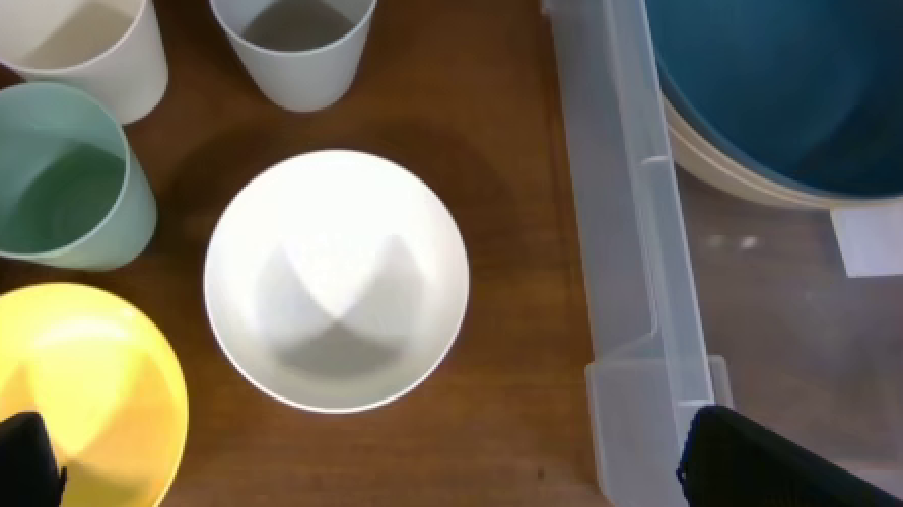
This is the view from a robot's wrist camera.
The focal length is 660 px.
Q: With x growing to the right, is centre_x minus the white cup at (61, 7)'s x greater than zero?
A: yes
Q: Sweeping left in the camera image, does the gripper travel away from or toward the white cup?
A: toward
